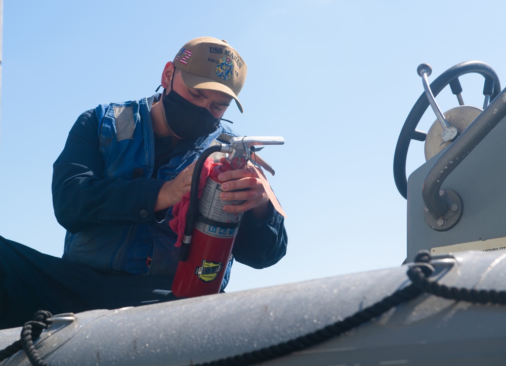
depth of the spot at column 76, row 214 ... 197 cm
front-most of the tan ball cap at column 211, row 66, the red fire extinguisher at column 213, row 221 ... the red fire extinguisher
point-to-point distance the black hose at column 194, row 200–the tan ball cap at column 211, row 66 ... 53 cm
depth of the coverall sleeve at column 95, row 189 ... 196 cm
